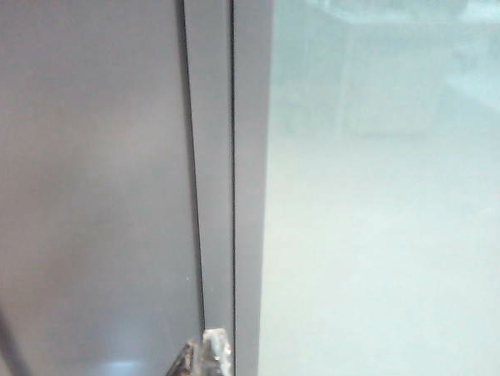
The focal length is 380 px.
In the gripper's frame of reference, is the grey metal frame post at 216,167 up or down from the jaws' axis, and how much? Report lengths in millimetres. 45 millimetres down.
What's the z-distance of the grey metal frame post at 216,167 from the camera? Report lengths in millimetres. 280 millimetres.
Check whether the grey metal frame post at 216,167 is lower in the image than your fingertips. No.
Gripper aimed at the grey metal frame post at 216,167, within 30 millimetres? No.
